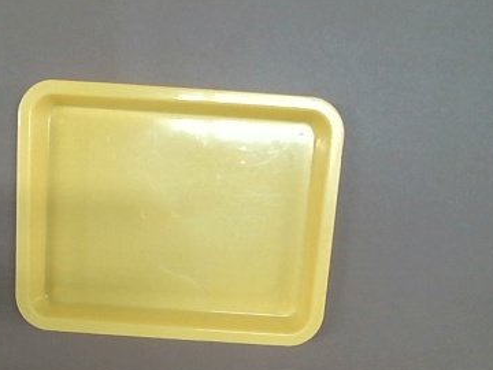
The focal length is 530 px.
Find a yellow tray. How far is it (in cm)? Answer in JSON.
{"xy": [180, 213], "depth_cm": 58.1}
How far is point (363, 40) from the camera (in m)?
0.547
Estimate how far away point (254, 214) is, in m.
0.580
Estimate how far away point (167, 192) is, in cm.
57.7
